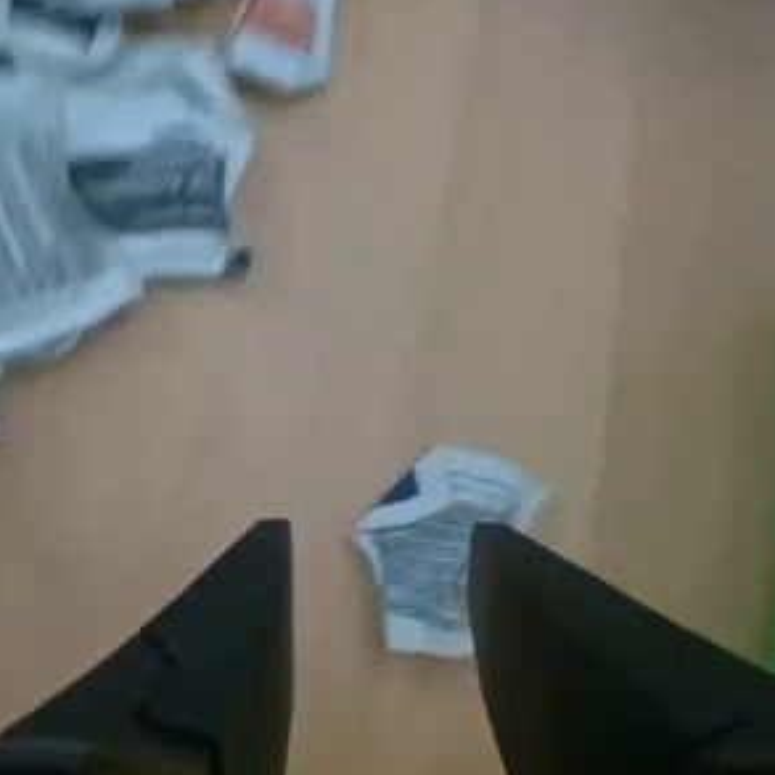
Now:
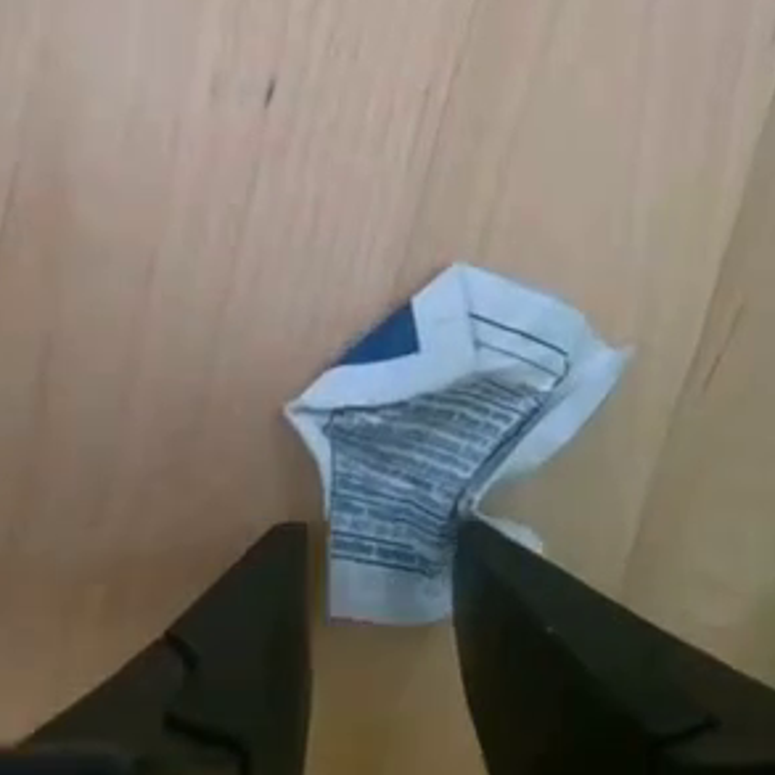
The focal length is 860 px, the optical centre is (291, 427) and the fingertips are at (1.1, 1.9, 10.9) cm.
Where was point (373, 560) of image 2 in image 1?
[412, 616]
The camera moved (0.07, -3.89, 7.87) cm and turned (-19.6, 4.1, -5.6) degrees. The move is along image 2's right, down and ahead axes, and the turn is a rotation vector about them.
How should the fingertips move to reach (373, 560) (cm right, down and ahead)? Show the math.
In image 1: (412, 616)
Lens distortion: small
Corrected for the turn = (412, 616) rotated by (19.6, -4.1, 5.6) degrees = (343, 326)
Disparity in y = 326 - 560 = -234 px
Pixels from centre = 326 - 427 = -101 px
Depth = (focal length · move down - pixels from centre · move ahead) / disparity = (860 · (-3.89) - (-101) · 7.87) / (-234) = (-3345.4 - (-794.87)) / (-234) = -2550.53 / (-234) = 10.9 cm
Right of the camera = (x - centre x) · depth / focal length = (373 - 291) · 10.9 / 860 = 1.0 cm
Down from the camera = (y - centre y) · depth / focal length = (560 - 427) · 10.9 / 860 = 1.7 cm
Offset = (right, down, depth) - fingertips = (1.0, 1.7, 10.9) - (1.1, 1.9, 10.9) = (-0.1, -0.2, 0.0) cm
Would closing now pinch that exact spot? yes
